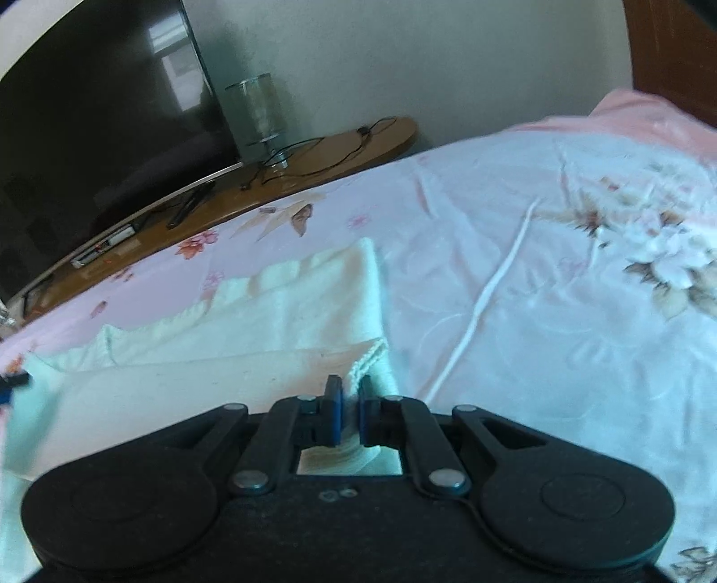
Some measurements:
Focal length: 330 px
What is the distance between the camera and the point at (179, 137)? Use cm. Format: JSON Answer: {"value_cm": 68.8}
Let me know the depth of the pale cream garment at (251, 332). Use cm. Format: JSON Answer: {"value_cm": 22.5}
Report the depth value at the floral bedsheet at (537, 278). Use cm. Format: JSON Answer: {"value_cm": 20.3}
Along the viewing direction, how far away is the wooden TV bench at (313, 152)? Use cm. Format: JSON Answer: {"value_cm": 86.8}
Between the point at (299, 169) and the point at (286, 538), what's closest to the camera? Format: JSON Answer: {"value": "point at (286, 538)"}
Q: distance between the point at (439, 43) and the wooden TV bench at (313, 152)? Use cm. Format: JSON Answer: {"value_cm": 59.7}
